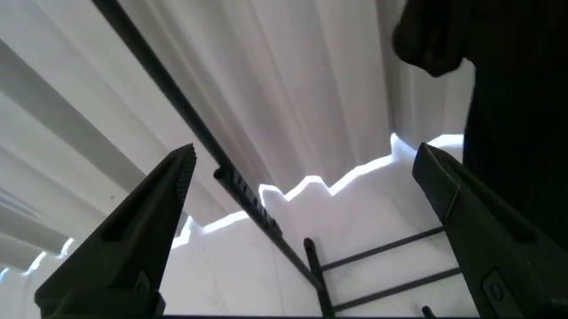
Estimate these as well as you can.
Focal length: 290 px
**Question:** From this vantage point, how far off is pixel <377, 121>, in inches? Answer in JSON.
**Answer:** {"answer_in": 41.9}

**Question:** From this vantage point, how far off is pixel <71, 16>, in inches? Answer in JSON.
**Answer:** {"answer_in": 24.7}

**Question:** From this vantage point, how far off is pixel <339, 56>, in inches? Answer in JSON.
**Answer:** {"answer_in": 33.3}

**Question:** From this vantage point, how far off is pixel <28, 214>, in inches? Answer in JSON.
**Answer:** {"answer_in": 44.9}

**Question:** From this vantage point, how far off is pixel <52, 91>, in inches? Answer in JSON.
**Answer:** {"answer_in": 29.6}

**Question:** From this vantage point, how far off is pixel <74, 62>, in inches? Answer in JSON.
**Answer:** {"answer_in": 27.5}

